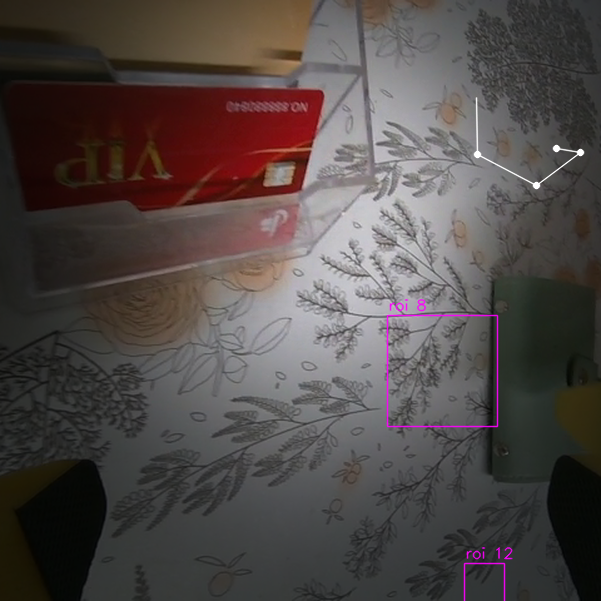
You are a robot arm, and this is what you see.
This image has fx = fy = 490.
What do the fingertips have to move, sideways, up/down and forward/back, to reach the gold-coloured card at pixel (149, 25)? 0.044 metres left / 0.081 metres up / 0.069 metres forward
